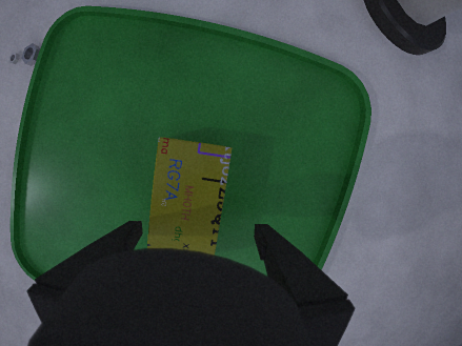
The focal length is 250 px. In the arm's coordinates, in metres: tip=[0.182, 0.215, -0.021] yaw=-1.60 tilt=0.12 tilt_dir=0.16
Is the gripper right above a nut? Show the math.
Nut: pixel (28, 54)
Spot straight below the gripper: (200, 218)
Error right in the image ≈ -0.152 m
Error up in the image ≈ 0.130 m
Image right, in the arm's axes = (cos(yaw), sin(yaw)) = (cos(-1.60), sin(-1.60)) = (-0.029, -1.000)
Image up, in the arm's axes = (-sin(yaw), cos(yaw)) = (1.000, -0.029)
Move = error right × image right + error up × image up = -0.152 × (-0.029, -1.000) + 0.130 × (1.000, -0.029) = (0.134, 0.148) m
New position = tip + move = (0.182, 0.215) + (0.134, 0.148) = (0.316, 0.363) m
Distance to move = √(0.134² + 0.148²) = 0.200 m
Lined up (within 0.02 m)? 0.200 ≥ 0.02, so no
